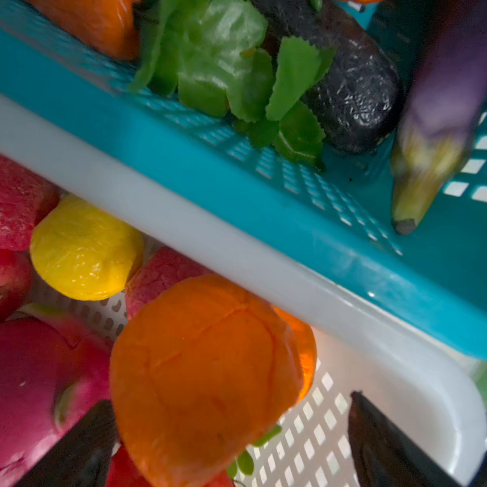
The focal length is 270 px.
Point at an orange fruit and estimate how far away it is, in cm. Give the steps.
Location: (201, 376)
Edge pixels: (138, 312), (253, 443)
Size in the image = √((253 − 138)² + (443 − 312)²) = 174 px
True size ≈ 5.0 cm
Depth = focal length × true size / size in the image = 270 × 5.0 / 174 = 7.8 cm
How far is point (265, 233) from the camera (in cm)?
7.8
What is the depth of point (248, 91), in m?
0.120
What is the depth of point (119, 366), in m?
0.084
